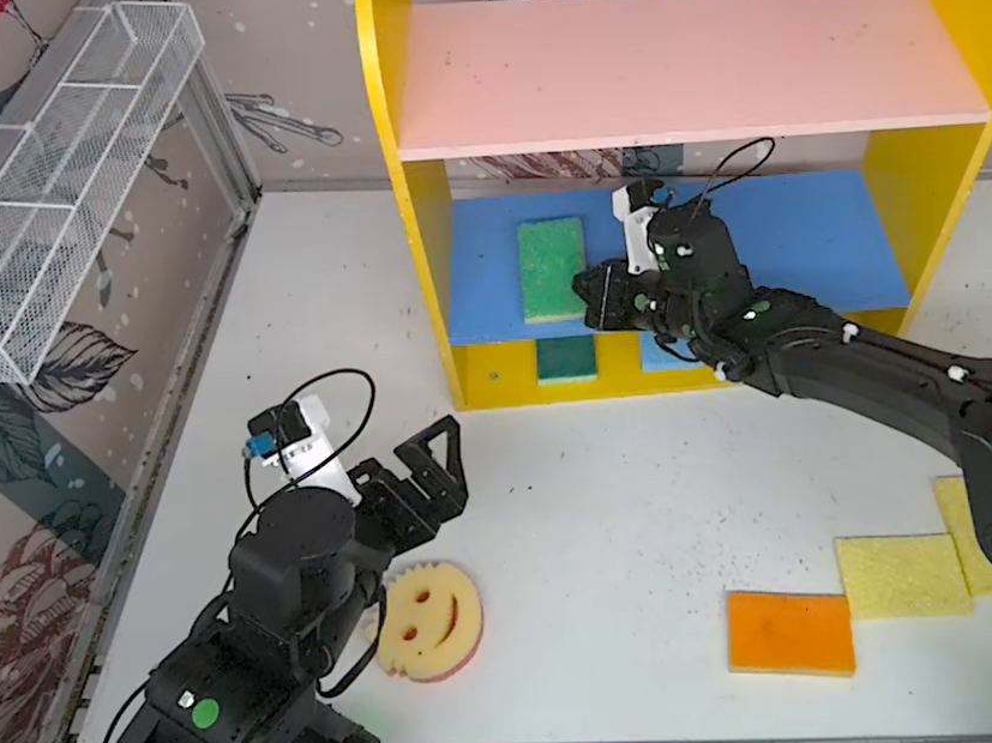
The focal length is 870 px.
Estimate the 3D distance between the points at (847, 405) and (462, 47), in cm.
44.9
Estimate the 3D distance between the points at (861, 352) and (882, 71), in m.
0.269
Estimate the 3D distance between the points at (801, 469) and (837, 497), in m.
0.047
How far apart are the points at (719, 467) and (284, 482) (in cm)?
49.2
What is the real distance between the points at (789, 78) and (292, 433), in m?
0.492
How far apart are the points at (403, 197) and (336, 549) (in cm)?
30.5
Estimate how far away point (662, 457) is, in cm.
96.6
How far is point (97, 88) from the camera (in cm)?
88.4
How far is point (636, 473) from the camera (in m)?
0.952
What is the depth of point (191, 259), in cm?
117.2
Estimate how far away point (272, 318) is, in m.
1.105
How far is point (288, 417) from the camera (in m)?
0.627
